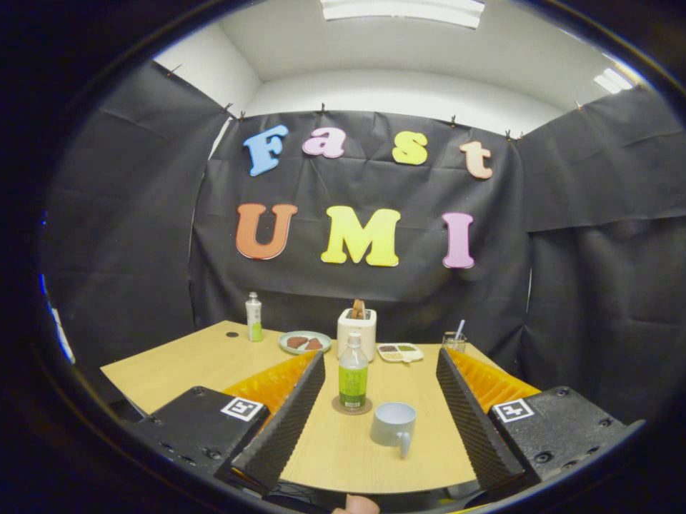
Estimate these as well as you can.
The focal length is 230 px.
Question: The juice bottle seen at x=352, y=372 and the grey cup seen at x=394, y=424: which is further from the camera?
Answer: The juice bottle

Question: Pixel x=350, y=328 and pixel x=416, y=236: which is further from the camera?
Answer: Pixel x=416, y=236

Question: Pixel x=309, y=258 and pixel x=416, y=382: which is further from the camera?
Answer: Pixel x=309, y=258

